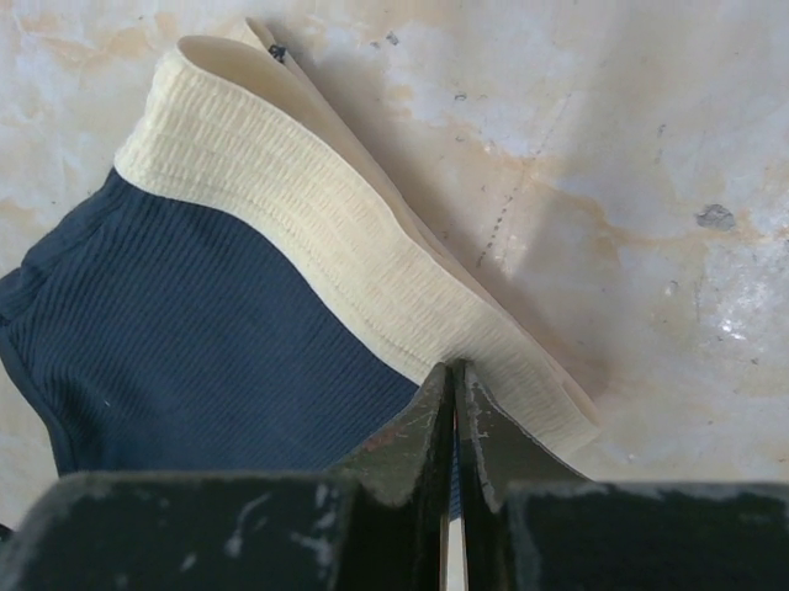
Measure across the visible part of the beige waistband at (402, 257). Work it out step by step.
True size ≈ 12.1 cm
Opposite edges: (153, 81), (566, 373)
Apparent size = √((566 − 153)² + (373 − 81)²) = 506 px
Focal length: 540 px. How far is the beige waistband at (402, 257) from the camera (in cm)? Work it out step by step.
Depth = focal length × true size / apparent size = 540 × 12.1 / 506 = 12.9 cm
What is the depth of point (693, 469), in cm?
14.6
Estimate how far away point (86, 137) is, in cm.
17.1
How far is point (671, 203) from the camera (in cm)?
12.6
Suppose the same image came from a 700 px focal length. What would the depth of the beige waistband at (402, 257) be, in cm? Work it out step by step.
Depth = focal length × true size / apparent size = 700 × 12.1 / 506 = 16.7 cm
